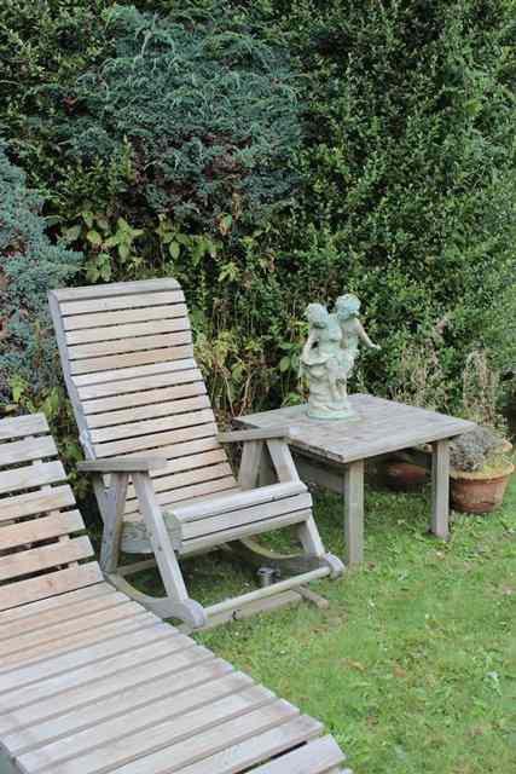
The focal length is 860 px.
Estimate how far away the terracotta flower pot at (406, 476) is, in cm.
493.0
